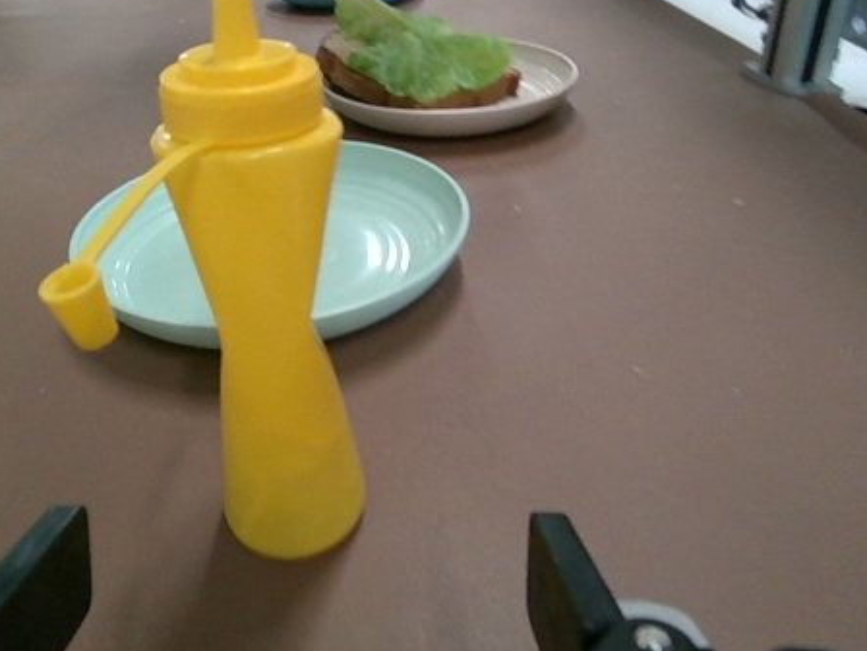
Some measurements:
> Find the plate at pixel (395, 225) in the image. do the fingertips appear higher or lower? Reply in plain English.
In the image, the fingertips appear lower than the plate at pixel (395, 225).
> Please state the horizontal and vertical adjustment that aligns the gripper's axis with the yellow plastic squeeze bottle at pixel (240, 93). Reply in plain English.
The alignment correction needed for the yellow plastic squeeze bottle at pixel (240, 93) in the gripper's own frame is 0.7 inches left and 3.7 inches up.
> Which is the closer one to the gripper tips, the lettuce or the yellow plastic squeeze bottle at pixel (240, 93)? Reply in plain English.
Among the lettuce and the yellow plastic squeeze bottle, the end effector's fingertips are closer to the yellow plastic squeeze bottle.
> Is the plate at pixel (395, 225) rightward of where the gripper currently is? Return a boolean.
True
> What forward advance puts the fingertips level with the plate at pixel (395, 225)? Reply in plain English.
For the fingertips to be even with the plate at pixel (395, 225), the arm must advance 9.7 inches.
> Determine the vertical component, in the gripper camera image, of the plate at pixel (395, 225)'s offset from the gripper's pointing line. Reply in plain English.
Seen from the wrist camera, the plate at pixel (395, 225) sits off the gripper axis vertically, at 1.8 inches up.
